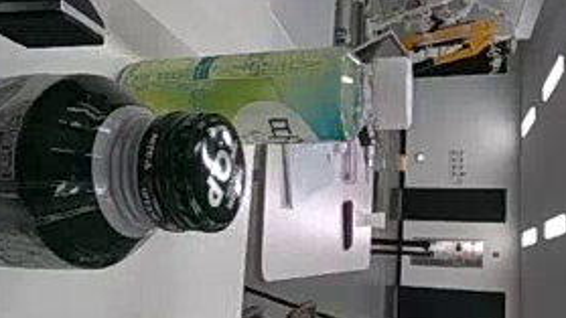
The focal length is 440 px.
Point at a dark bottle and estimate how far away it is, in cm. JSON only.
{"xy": [82, 173], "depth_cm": 13.1}
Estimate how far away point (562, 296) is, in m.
6.094
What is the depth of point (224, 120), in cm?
14.4
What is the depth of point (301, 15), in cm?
47.7
